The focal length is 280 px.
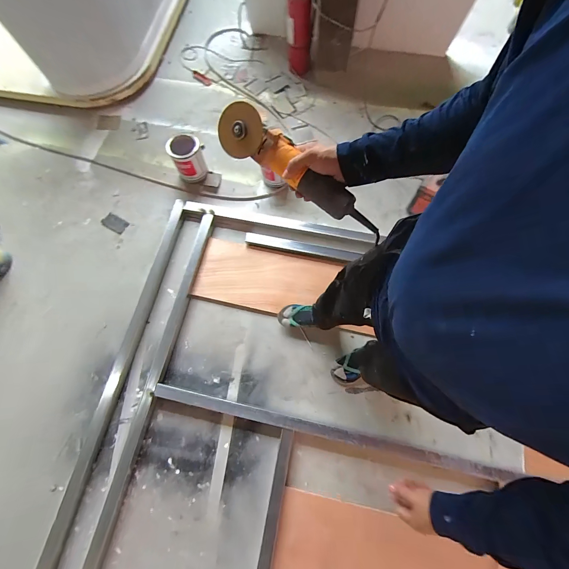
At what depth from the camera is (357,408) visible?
1175 mm

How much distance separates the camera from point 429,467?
3.529ft

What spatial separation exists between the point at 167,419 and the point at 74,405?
37.9 cm

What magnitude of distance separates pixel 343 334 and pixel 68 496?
4.068 ft

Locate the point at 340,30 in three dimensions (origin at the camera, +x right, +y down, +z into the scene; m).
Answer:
(0.278, -1.252, 1.387)

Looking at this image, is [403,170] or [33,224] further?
[33,224]

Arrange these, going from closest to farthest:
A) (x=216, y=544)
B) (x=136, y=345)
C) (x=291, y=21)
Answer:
(x=216, y=544), (x=136, y=345), (x=291, y=21)

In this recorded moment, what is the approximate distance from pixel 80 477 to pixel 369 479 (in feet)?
3.655

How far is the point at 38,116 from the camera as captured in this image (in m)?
1.640

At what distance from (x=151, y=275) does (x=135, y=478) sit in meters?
0.844

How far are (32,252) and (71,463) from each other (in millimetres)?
960

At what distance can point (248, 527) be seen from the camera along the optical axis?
3.483 ft

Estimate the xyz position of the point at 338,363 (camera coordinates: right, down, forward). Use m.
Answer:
(0.236, 0.343, 1.222)

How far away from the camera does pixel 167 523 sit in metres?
1.057

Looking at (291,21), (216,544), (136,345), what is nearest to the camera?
(216,544)

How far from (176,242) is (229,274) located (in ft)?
1.063

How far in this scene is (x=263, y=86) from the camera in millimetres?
1703

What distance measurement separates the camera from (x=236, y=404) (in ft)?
3.835

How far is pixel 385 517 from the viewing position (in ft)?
3.489

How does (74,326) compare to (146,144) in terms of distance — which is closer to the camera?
(74,326)

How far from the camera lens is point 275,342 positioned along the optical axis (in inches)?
50.58

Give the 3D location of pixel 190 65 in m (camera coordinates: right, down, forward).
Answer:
(-0.571, -1.334, 1.713)

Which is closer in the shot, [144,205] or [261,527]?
[261,527]
